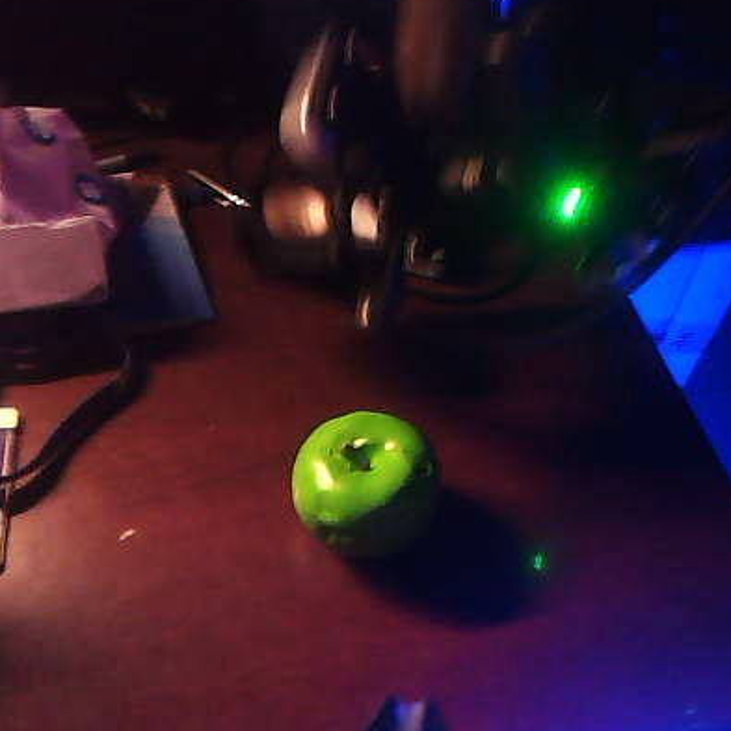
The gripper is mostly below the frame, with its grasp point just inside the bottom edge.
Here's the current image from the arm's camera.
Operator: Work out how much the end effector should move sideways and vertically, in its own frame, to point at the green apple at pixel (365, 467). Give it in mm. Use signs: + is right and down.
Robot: (-60, 181)
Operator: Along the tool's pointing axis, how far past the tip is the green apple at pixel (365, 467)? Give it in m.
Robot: 0.304
